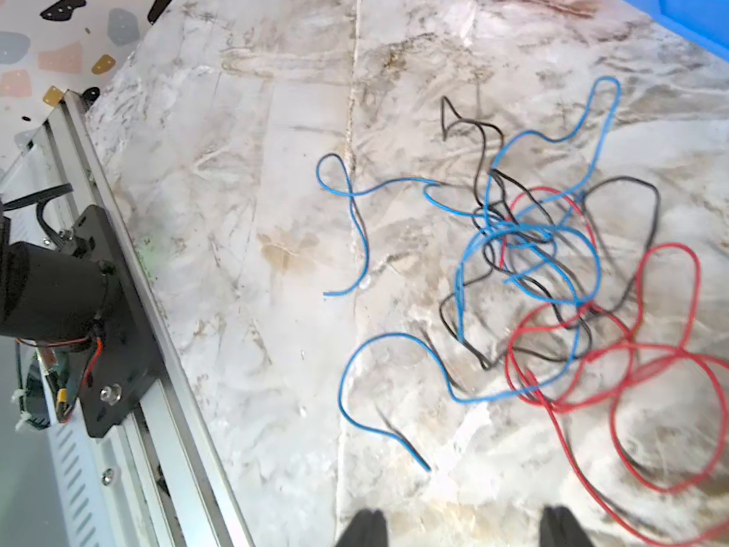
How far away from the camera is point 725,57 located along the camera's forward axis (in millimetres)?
182

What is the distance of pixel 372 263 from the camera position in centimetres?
29.8

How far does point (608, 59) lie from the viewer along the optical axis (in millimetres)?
240

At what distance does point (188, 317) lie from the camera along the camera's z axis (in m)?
0.387

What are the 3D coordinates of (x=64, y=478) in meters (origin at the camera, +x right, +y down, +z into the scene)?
(-0.210, 0.137, 0.411)

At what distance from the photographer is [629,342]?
19.7 centimetres

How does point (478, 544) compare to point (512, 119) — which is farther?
point (512, 119)

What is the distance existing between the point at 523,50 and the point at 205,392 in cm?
28.8

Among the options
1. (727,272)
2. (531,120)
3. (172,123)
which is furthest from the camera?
(172,123)

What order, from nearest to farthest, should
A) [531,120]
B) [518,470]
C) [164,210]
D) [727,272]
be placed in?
[727,272], [518,470], [531,120], [164,210]

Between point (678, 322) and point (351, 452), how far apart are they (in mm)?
176

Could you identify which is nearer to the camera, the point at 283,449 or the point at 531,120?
the point at 531,120

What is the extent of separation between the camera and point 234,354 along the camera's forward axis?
1.139 feet

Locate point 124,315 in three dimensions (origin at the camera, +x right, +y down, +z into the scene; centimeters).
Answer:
(-17.4, 2.8, 41.4)

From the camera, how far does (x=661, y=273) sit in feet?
0.644

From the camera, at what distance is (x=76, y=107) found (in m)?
0.615

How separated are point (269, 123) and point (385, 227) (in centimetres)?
15.5

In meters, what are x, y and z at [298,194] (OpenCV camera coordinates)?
(-0.042, -0.052, 0.355)

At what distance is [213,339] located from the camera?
14.31 inches

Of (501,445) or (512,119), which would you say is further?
(512,119)

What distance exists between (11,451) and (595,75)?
0.515 metres

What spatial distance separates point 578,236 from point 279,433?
0.200 meters

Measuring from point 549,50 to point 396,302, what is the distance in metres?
0.162
